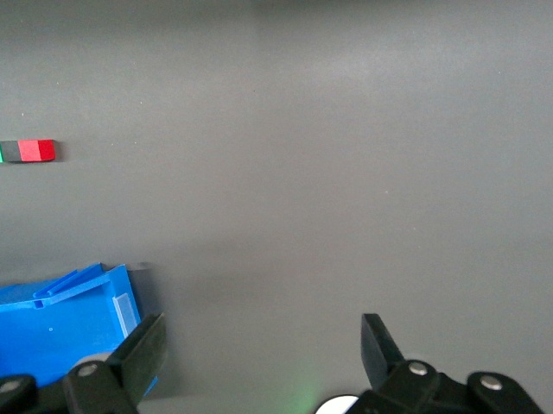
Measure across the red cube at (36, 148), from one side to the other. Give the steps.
True span ≈ 3.6 cm
Opposite edges: (36, 140), (36, 162)
Span in the image = 162 - 140 = 22 px
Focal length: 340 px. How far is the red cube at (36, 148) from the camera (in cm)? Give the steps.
Depth = focal length × true span / span in the image = 340 × 3.6 / 22 = 55.6 cm
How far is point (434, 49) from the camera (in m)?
0.53
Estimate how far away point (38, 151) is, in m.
0.56
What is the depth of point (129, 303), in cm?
60.8
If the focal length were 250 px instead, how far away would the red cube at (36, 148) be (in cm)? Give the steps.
Depth = focal length × true span / span in the image = 250 × 3.6 / 22 = 40.9 cm
